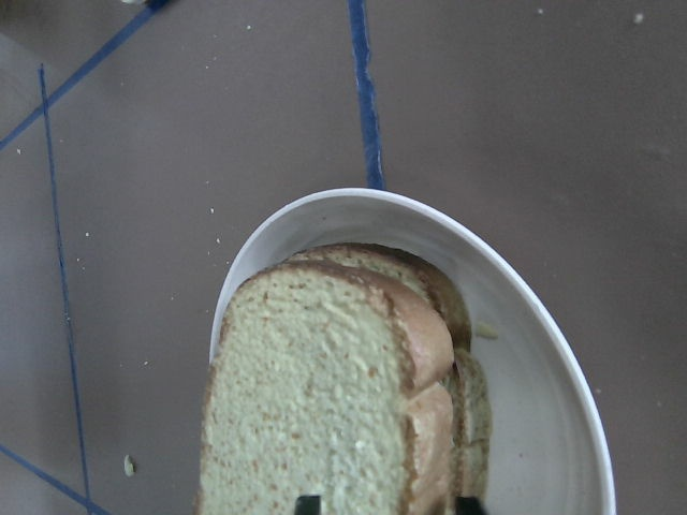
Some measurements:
Q1. depth from camera for the spot at x=115, y=98
A rough figure will do.
A1. 39 centimetres.

Q2. Range to the spot at x=43, y=26? A rough figure will do.
A2. 48 centimetres.

Q3. Estimate depth: the spot at x=503, y=118. A rough figure will do.
A3. 18 centimetres.

Q4. Which is the more distant of the spot at x=350, y=413 and the spot at x=125, y=27?
A4. The spot at x=125, y=27.

